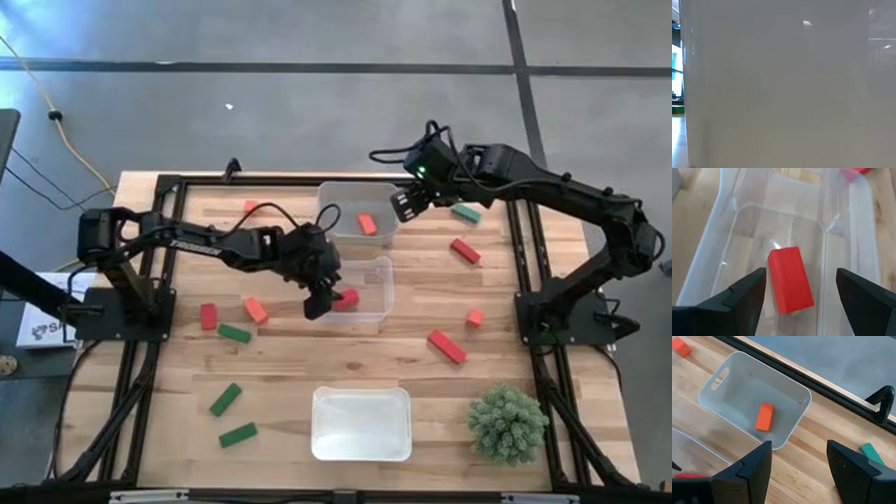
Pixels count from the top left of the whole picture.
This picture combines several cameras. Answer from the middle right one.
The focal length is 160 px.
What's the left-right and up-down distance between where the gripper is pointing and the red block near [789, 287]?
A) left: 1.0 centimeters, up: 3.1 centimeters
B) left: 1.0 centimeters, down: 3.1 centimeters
B
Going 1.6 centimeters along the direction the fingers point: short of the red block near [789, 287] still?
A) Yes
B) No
A
